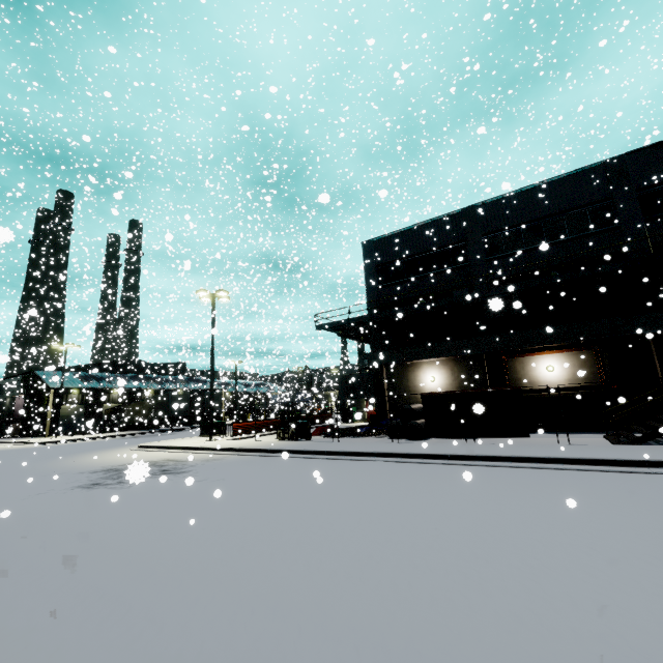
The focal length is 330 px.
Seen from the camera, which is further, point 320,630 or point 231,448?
point 231,448

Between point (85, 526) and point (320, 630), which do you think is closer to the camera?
point (320, 630)

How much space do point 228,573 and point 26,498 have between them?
9016 millimetres

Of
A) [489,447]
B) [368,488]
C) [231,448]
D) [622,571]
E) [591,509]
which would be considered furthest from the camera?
[231,448]

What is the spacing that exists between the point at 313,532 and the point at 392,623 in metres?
2.69

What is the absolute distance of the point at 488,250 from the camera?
22516 millimetres

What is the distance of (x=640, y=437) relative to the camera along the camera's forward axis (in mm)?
11328

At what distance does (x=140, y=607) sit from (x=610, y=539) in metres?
6.30

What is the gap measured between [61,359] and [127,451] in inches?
422

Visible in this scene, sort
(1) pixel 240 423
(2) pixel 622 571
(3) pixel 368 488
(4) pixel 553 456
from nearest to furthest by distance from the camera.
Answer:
(2) pixel 622 571
(3) pixel 368 488
(4) pixel 553 456
(1) pixel 240 423

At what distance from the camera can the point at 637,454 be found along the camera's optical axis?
9.44 m

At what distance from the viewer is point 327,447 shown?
49.1ft

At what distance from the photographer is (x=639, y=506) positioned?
6078mm

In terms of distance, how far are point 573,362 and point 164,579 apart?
71.4 feet

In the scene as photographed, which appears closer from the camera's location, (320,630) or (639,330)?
(320,630)

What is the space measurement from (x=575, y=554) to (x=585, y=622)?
5.15ft

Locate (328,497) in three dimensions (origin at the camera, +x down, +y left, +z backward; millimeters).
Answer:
(3907, 61, -7789)

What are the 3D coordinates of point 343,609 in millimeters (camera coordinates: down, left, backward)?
(2932, -126, -3494)

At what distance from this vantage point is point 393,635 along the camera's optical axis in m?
3.08

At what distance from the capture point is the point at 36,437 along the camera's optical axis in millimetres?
38156

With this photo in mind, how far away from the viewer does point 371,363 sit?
959 inches

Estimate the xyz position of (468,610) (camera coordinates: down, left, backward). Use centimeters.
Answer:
(285, -140, -338)

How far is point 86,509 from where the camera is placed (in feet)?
26.3
